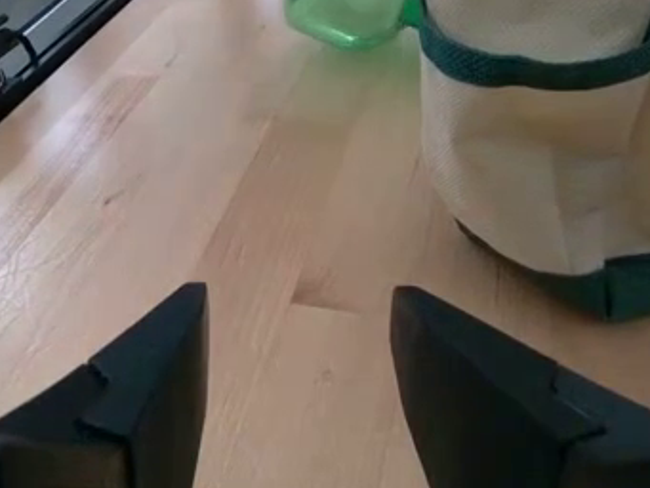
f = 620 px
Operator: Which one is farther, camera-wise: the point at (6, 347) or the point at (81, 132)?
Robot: The point at (81, 132).
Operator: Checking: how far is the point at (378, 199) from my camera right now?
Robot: Maybe 28.7cm.
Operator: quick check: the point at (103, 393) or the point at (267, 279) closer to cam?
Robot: the point at (103, 393)
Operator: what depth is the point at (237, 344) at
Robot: About 23.4cm.
